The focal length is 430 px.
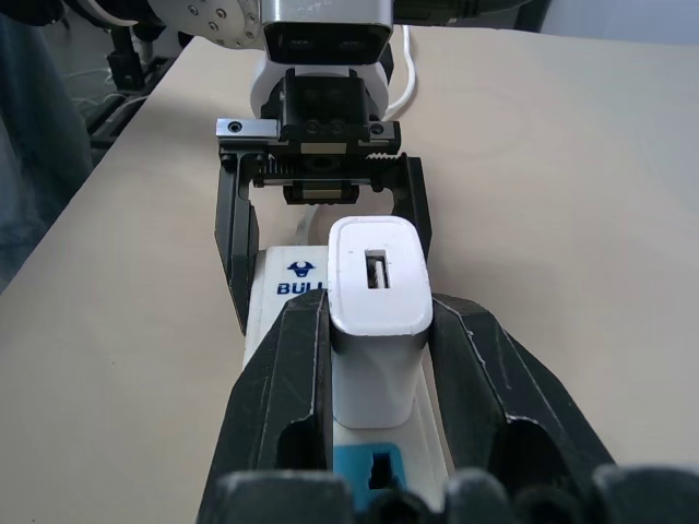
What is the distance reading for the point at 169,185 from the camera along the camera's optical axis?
253 millimetres

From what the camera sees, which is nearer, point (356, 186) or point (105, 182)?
point (356, 186)

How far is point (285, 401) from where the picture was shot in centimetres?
6.1

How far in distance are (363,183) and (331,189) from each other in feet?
0.047

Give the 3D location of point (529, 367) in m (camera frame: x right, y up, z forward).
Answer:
(0.030, -0.017, 0.069)

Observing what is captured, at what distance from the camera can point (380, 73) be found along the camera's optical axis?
0.189 meters

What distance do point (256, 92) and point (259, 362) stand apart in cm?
15.1

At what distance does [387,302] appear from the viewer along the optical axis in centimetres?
9.2

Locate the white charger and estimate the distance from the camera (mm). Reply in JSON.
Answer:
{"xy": [376, 295], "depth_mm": 93}

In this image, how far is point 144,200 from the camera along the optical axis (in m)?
0.240

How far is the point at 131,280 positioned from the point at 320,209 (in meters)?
0.102

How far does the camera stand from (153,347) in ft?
0.555

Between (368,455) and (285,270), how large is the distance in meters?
0.071

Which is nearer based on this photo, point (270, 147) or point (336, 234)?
point (336, 234)

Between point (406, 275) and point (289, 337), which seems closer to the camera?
point (289, 337)

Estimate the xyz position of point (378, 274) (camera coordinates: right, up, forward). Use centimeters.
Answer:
(0.8, -0.3, 10.0)

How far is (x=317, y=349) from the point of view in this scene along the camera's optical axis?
71 millimetres

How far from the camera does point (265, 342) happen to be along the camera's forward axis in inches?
2.92
